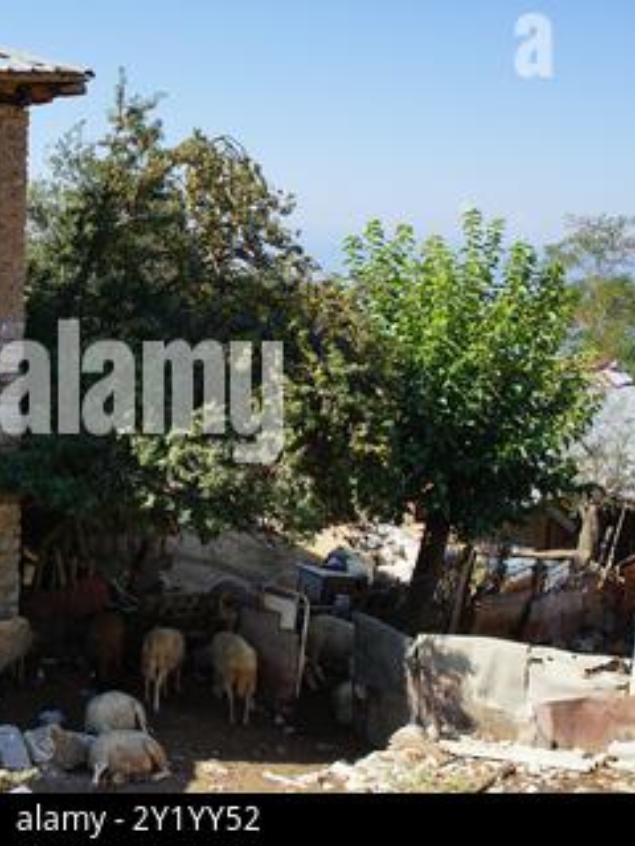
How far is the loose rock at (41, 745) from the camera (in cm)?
1066.4
